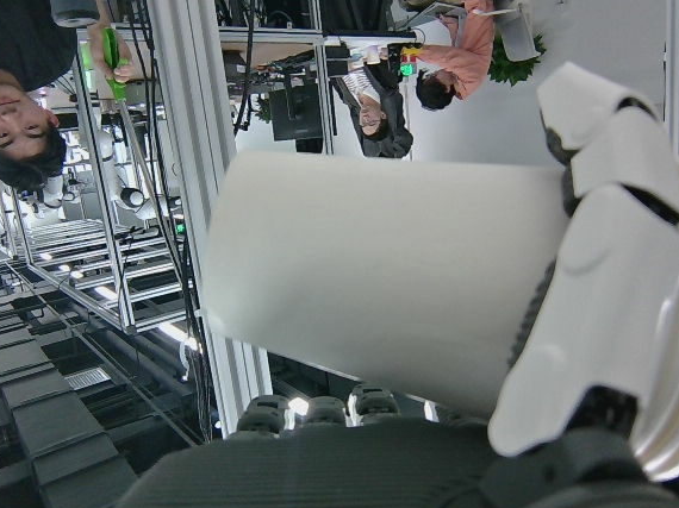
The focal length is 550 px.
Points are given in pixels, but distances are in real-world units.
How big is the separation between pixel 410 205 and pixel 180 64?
488mm

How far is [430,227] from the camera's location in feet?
0.402

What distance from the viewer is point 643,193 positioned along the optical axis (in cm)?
8.7

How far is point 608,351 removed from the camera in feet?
0.249

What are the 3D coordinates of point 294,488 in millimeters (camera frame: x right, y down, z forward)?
(-7, 37, 86)

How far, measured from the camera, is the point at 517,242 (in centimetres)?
11.5

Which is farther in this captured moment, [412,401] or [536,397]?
[412,401]

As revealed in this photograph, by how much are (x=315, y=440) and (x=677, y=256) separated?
65 millimetres

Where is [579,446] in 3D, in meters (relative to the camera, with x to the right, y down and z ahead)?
(0.031, 0.025, 0.072)

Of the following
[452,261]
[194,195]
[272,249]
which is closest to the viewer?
[452,261]

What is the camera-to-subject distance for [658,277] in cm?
8.0

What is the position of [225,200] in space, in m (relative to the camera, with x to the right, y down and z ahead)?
(-0.031, -0.015, 0.151)

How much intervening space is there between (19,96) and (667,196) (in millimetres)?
1563

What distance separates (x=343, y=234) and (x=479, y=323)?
3.7 centimetres

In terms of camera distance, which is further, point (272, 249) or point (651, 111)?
point (272, 249)

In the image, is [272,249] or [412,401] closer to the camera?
[272,249]

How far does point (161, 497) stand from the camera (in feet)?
0.282

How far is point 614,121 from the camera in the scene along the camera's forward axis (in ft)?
0.314

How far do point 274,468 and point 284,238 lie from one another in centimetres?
6.3

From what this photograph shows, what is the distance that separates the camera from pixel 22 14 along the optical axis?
1331mm

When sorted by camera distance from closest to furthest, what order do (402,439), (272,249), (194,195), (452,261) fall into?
(402,439) < (452,261) < (272,249) < (194,195)

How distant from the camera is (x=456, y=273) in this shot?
11.8cm

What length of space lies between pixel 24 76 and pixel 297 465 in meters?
1.629
